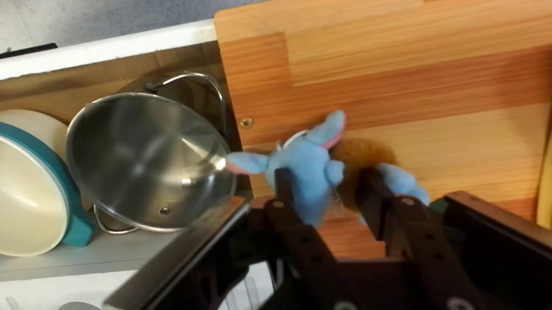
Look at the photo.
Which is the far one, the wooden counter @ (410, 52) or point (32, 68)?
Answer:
point (32, 68)
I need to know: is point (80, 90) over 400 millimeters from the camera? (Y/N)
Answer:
N
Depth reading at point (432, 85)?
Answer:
169 millimeters
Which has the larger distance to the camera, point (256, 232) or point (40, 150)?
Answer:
point (40, 150)
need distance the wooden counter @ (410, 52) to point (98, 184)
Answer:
251 millimeters
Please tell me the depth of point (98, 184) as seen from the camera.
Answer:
263 millimeters
